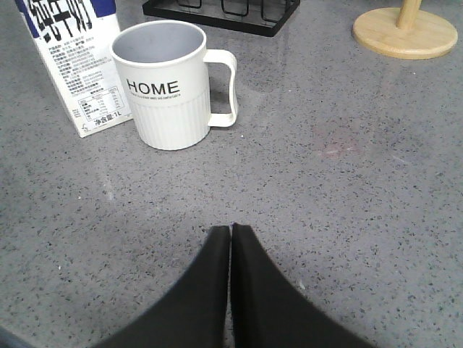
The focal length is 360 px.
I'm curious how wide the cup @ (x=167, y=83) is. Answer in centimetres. It's about 10.1 centimeters across.
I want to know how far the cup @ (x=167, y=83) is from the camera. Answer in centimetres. Approximately 29.6 centimeters.
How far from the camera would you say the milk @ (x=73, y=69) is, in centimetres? The milk @ (x=73, y=69) sits about 33.1 centimeters away.
